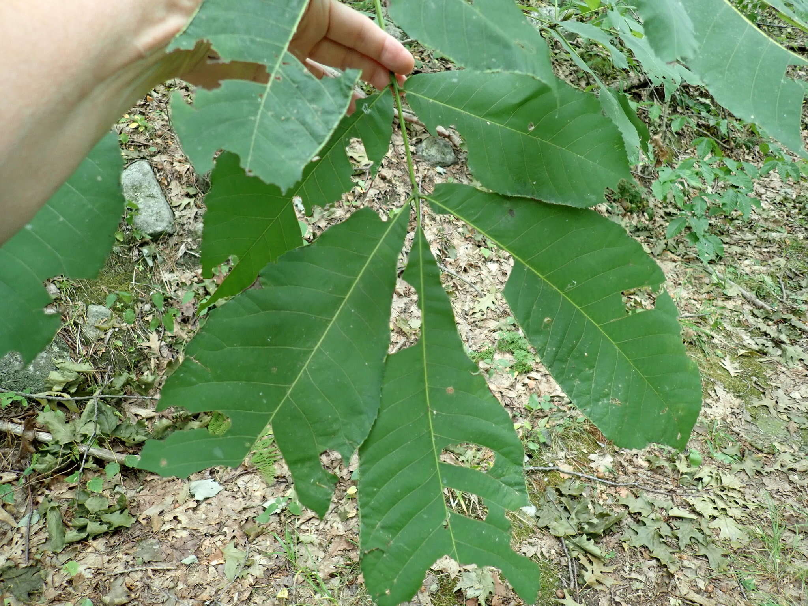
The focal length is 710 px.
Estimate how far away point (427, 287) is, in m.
0.757
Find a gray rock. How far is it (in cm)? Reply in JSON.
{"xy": [147, 199], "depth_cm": 152.2}
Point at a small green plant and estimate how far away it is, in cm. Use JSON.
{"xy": [706, 195], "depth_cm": 195.8}
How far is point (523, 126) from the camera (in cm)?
76.1
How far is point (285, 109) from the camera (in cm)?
59.7
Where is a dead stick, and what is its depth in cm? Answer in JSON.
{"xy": [610, 481], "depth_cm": 151.7}
